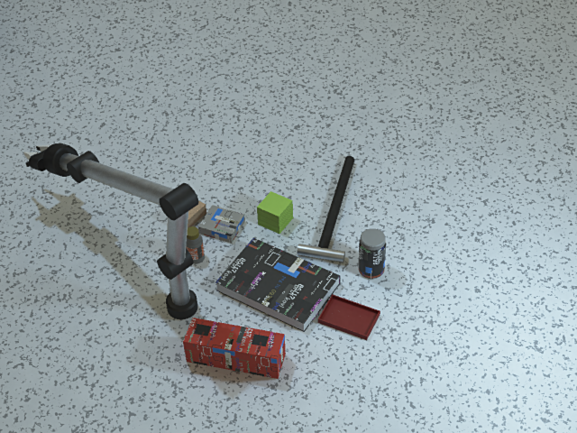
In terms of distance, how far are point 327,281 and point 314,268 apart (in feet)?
0.167

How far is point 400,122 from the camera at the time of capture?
273.5 cm

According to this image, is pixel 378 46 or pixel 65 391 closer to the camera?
pixel 65 391

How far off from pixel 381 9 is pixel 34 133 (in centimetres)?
109.6

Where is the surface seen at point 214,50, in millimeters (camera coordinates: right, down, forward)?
(-215, -479, 2974)

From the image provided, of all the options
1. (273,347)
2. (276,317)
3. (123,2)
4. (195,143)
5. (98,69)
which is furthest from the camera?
(123,2)

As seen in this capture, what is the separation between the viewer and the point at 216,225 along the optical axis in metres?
2.457

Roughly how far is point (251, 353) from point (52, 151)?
2.250ft

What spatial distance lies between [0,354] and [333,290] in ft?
2.452

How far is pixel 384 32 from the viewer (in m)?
3.012

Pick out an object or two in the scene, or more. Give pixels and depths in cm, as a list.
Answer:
- jar (371, 253): 229.3 cm

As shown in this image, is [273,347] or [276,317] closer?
[273,347]

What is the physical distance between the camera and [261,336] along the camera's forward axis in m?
2.163

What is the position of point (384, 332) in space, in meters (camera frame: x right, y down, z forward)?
(0.211, 0.254, 2.253)

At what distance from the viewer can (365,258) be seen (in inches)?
90.98

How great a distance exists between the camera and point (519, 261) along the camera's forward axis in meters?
2.385

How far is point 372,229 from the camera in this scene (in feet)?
7.589

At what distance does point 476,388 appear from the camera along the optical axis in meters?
2.146
